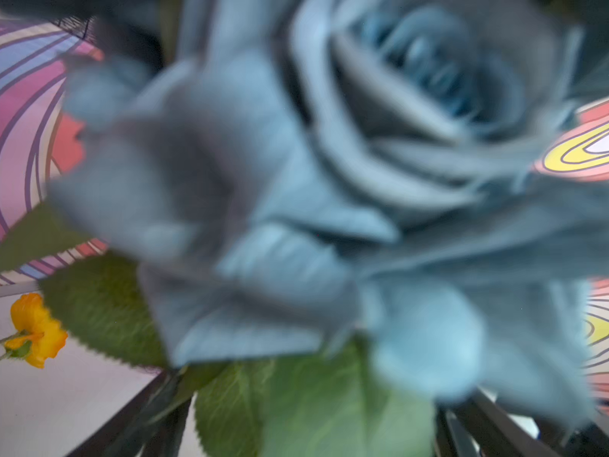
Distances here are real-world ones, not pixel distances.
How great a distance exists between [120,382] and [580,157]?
0.901m

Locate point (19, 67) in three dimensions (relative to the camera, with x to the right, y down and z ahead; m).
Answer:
(-0.330, -0.174, 0.300)

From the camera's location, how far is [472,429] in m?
0.066

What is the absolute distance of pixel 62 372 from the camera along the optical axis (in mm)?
341

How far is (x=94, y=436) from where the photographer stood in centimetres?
6.5

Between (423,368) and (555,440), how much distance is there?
180 millimetres

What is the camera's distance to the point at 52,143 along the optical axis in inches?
14.13

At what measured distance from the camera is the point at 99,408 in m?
0.333

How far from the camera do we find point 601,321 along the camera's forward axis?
1.769ft

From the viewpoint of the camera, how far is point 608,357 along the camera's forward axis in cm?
54.1

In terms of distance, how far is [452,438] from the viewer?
78 mm

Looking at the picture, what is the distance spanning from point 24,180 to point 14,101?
10.0cm

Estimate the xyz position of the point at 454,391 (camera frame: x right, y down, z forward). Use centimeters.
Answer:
(3.1, 3.1, 5.2)

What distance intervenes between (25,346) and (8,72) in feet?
0.933

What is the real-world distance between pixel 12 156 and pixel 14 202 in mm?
65

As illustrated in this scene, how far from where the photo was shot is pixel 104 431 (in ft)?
0.218

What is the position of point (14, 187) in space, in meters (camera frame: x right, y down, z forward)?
(-0.393, -0.053, 0.353)
